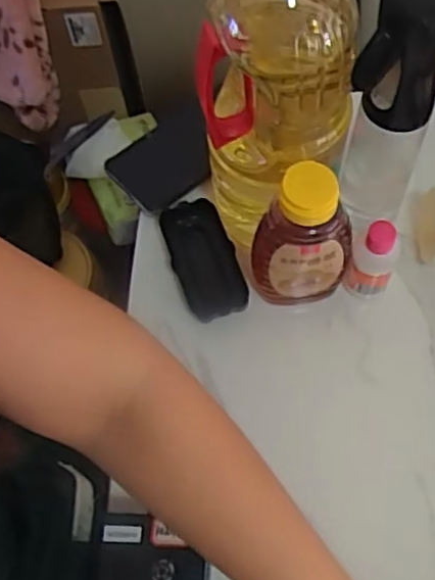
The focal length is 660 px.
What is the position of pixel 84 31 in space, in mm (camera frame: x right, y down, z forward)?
(-139, -270, 698)

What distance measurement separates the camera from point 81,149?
2.508 ft

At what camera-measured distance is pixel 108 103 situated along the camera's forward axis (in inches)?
31.02

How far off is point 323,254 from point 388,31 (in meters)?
0.16

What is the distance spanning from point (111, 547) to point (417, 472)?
0.24 m

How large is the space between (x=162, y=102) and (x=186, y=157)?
0.19m

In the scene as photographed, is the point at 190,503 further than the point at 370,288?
No

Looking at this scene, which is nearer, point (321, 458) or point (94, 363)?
point (94, 363)

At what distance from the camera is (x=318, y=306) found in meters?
0.57

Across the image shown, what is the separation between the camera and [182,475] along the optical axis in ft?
1.28

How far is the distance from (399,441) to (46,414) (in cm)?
28.7

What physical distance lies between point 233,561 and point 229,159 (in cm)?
29.0

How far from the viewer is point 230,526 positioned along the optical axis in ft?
1.30

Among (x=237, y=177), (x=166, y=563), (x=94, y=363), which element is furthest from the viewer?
(x=237, y=177)

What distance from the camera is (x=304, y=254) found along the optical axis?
0.48 meters

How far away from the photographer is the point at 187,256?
580 millimetres

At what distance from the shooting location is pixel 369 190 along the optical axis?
591 mm

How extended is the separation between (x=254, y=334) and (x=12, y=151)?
0.35 meters

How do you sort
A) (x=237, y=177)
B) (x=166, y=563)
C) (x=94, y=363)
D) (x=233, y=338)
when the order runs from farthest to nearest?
(x=233, y=338) → (x=237, y=177) → (x=166, y=563) → (x=94, y=363)

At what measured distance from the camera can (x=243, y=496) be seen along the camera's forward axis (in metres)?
0.39

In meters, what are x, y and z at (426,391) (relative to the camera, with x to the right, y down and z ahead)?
(0.172, 0.083, 0.530)

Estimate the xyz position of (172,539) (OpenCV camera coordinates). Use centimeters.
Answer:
(-3.1, 17.1, 45.2)

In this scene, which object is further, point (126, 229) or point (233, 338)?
point (126, 229)
